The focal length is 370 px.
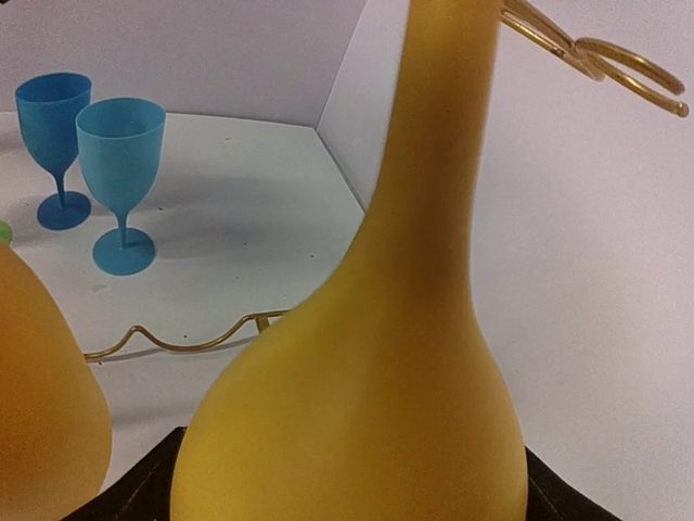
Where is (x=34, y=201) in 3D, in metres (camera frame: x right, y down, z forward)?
(-0.396, -0.077, 0.368)

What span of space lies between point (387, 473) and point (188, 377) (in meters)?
0.303

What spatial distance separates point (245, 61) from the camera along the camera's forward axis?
610mm

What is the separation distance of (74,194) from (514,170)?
1.781ft

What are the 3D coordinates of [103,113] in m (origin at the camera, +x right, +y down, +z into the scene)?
(-0.222, -0.139, 0.284)

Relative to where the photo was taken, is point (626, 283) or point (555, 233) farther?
point (555, 233)

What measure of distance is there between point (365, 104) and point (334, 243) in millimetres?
276

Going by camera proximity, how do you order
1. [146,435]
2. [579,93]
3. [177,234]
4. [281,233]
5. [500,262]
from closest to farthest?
[146,435] → [579,93] → [500,262] → [177,234] → [281,233]

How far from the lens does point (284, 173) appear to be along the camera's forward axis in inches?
23.61

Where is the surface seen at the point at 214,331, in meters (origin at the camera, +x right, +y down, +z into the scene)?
(-0.125, 0.070, 0.353)

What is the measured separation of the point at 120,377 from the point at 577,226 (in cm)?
44.7

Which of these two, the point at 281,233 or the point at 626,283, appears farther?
the point at 281,233

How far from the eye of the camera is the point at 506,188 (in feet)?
1.259

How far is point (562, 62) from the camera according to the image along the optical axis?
0.989ft

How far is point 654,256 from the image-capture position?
24.1cm

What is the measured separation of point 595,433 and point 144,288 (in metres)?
0.484

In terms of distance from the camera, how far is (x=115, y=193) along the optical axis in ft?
0.950

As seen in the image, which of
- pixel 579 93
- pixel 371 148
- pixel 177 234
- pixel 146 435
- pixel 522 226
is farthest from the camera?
pixel 371 148

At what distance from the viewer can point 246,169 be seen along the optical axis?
22.46 inches

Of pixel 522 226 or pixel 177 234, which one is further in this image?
pixel 177 234

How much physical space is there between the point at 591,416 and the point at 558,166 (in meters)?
0.252

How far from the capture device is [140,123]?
308mm

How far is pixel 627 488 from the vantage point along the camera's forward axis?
0.238 meters
